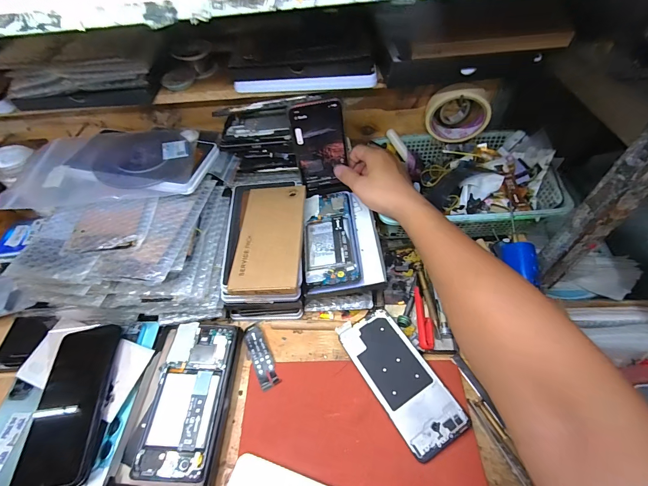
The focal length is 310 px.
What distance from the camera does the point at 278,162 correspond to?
479 millimetres

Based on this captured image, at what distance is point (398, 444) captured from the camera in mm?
333

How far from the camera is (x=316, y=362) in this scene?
395 millimetres

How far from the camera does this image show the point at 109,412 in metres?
0.349

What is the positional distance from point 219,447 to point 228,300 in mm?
163

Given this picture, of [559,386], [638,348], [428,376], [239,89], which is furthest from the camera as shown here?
[638,348]

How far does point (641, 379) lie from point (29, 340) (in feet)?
2.601

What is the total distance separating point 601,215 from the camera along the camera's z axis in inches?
12.73

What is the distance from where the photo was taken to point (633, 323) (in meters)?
0.487

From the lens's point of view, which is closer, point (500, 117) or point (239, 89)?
point (239, 89)

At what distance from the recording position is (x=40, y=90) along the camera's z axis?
1.263 feet

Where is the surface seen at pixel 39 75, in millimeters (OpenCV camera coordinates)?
(-332, -196, 367)

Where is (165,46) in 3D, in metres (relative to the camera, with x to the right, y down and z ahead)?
(-0.202, -0.251, 0.402)

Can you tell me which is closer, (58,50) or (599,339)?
(58,50)

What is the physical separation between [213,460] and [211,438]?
22 mm

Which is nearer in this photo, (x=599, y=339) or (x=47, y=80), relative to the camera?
(x=47, y=80)

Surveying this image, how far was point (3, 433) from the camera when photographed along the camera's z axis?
0.361 metres

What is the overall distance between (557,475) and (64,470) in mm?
430

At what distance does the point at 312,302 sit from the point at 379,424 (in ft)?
0.530

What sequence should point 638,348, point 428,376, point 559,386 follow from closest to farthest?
point 559,386 → point 428,376 → point 638,348

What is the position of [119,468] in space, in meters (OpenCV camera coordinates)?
(-0.208, 0.230, 0.320)

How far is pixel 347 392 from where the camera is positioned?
0.370 metres

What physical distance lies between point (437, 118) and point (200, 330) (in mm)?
466
